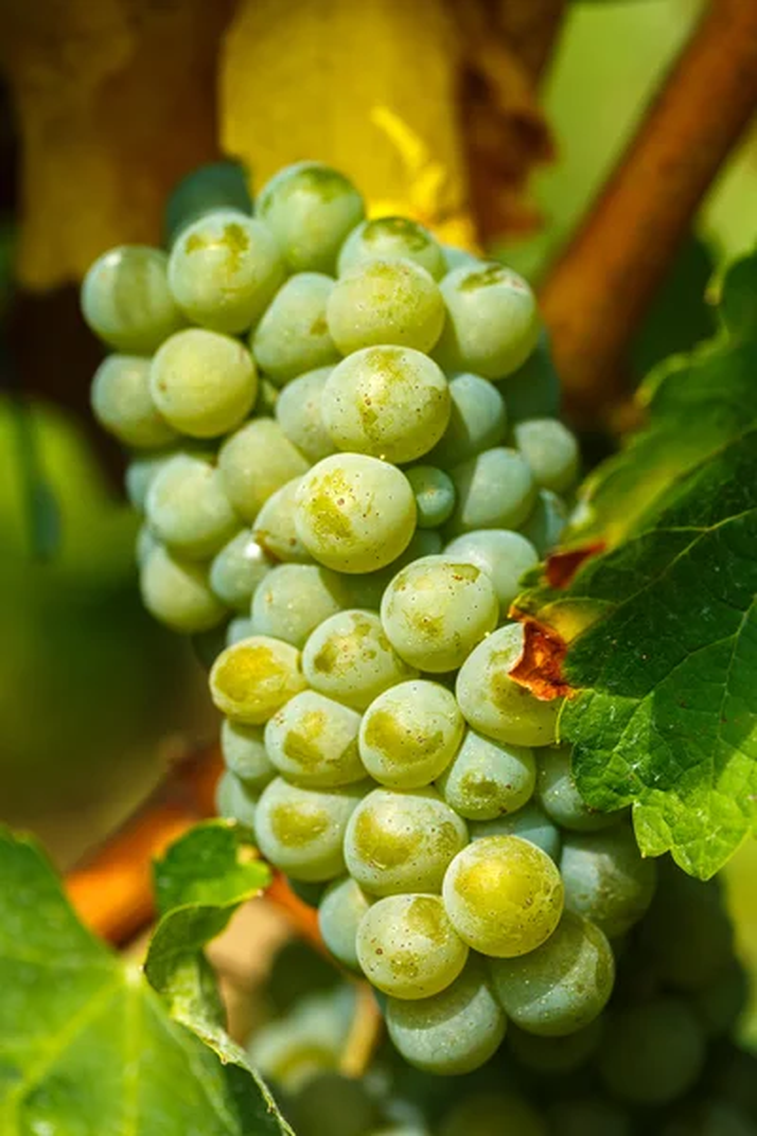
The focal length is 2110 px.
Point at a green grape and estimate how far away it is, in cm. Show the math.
Pixel: (504, 693)
Opposite edges: (479, 644), (530, 745)
Span in pixels = √((530 - 479)² + (745 - 644)²) = 113 px
Real span ≈ 1.4 cm
Distance = focal length · real span / span in pixels = 2110 · 1.4 / 113 = 26.1 cm
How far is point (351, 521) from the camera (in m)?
0.27
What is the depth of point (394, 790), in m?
0.27
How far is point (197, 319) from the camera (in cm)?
29.7
